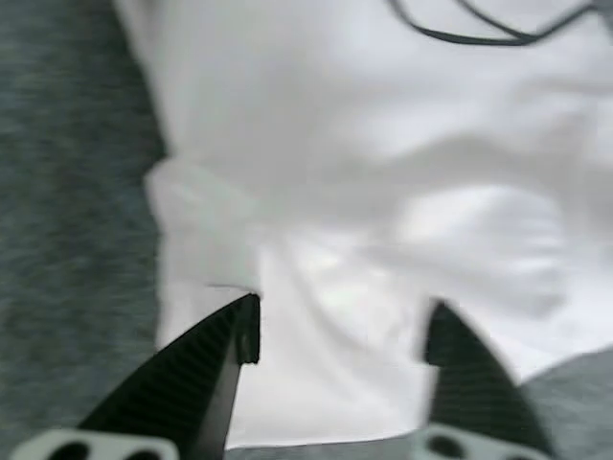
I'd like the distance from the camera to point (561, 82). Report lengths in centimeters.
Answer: 17.9 cm
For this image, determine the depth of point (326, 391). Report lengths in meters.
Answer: 0.166 m
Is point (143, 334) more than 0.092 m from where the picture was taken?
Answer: yes
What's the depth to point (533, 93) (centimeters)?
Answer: 17.4 cm
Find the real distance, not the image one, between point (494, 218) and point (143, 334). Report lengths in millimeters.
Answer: 145 mm
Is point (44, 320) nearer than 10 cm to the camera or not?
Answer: no
